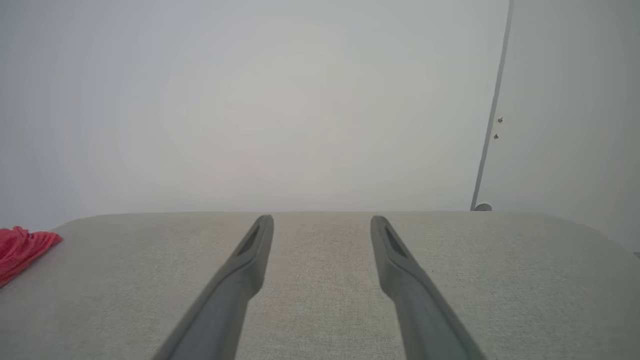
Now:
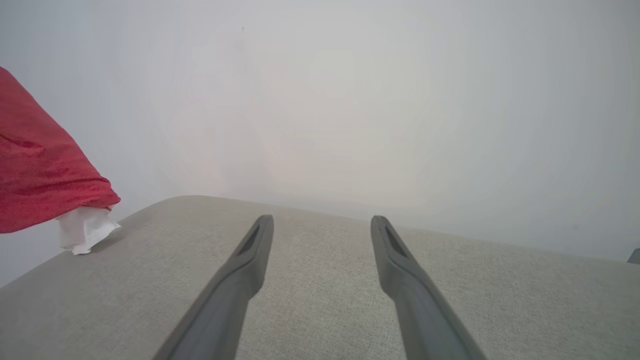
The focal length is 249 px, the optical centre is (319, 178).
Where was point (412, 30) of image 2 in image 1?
[288, 52]
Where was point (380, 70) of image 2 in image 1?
[268, 84]
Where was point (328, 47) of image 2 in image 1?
[221, 65]
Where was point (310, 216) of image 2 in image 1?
[219, 214]
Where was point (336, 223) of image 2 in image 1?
[242, 216]
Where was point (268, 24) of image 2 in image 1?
[161, 44]
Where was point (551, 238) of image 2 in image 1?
[414, 204]
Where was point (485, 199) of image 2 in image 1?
[364, 181]
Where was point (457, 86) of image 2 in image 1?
[328, 95]
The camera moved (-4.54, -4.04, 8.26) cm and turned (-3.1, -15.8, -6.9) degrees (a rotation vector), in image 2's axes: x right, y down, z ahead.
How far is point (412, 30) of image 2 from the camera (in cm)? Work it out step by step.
Same point in image 1: (288, 52)
Lens distortion: small
Without the rotation = (288, 52) rotated by (3.1, 15.8, 6.9) degrees = (374, 34)
Parallax in x = 374 - 412 = -38 px
Pixels from centre = 374 - 319 = 55 px
Depth = (focal length * move right - pixels from centre * move ahead) / parallax = (249 * (-4.54) - 55 * 8.26) / (-38) = (-1130.46 - 454.3) / (-38) = -1584.76 / (-38) = 41.7 cm
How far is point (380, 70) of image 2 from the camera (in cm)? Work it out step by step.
Same point in image 1: (268, 84)
Lens distortion: small
Without the rotation = (268, 84) rotated by (3.1, 15.8, 6.9) degrees = (349, 68)
Parallax in x = 349 - 380 = -31 px
Pixels from centre = 349 - 319 = 30 px
Depth = (focal length * move right - pixels from centre * move ahead) / parallax = (249 * (-4.54) - 30 * 8.26) / (-31) = (-1130.46 - 247.8) / (-31) = -1378.26 / (-31) = 44.5 cm
